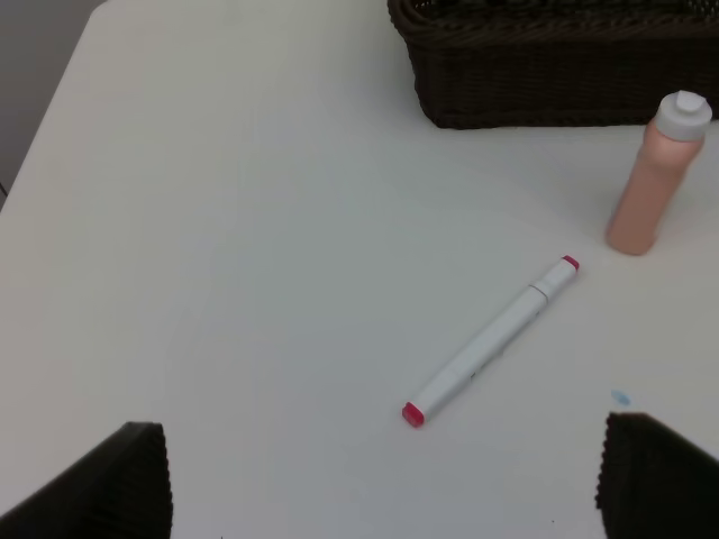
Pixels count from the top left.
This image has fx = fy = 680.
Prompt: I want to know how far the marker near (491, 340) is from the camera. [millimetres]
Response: 384 millimetres.

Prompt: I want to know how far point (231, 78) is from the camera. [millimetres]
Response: 564 millimetres.

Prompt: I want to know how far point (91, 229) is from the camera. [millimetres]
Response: 464 millimetres.

